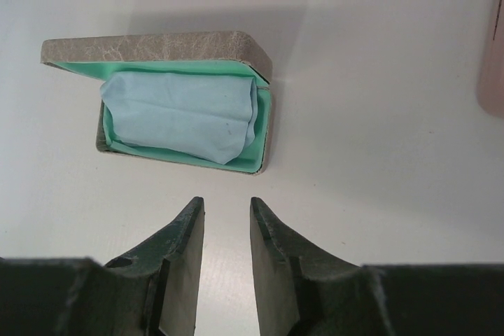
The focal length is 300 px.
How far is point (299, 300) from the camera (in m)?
0.048
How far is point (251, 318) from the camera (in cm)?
23.9
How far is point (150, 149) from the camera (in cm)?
27.4
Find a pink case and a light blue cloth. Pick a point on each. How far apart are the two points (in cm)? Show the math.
Pink case: pixel (500, 90), depth ≈ 16.6 cm
Light blue cloth: pixel (187, 113), depth ≈ 25.6 cm
Difference across the image ≈ 18.8 cm
Depth difference = 25.6 - 16.6 = 9.0 cm
Distance = sqrt(difference across the image^2 + depth difference^2) = sqrt(18.8^2 + 9.0^2) = 20.8 cm
